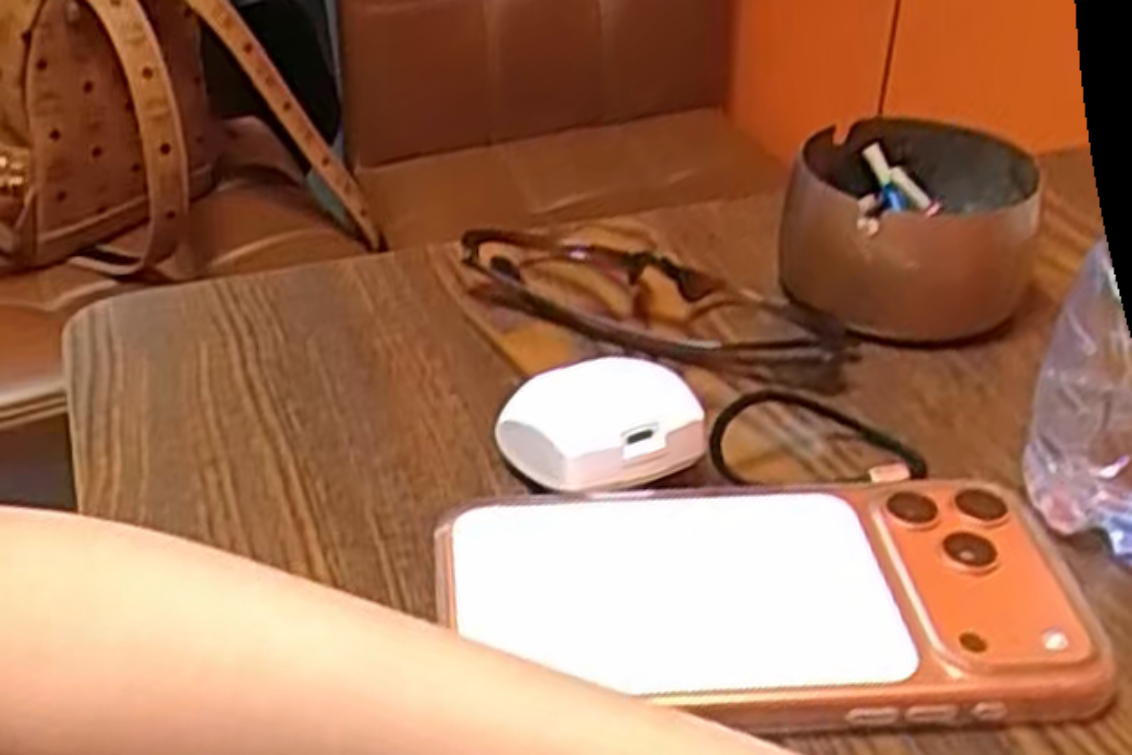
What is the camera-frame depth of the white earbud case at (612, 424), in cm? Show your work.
Edges: (496, 446), (702, 405)
Real span parallel to the image plane ≈ 6.3 cm
Apparent span = sqrt((702 - 496)^2 + (446 - 405)^2) = 210 px
Focal length ≈ 1330 px
Distance = focal length * real span / apparent span = 1330 * 6.3 / 210 = 39.9 cm
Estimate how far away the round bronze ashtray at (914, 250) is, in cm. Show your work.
Edges: (778, 233), (1038, 233)
Real span parallel to the image plane ≈ 9.4 cm
Apparent span = 1038 - 778 = 260 px
Distance = focal length * real span / apparent span = 1330 * 9.4 / 260 = 48.1 cm
